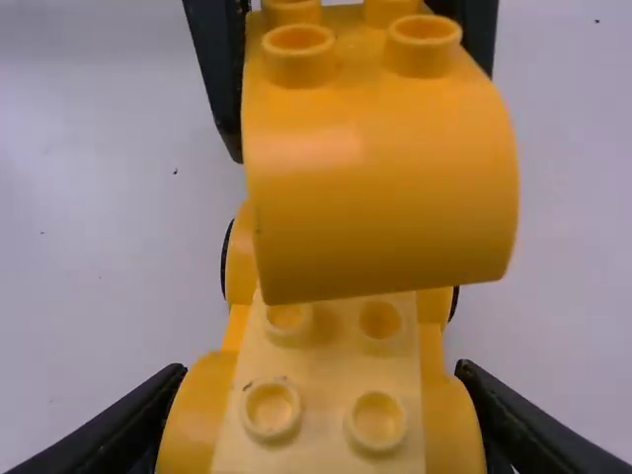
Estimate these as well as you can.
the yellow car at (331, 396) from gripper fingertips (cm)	3.9
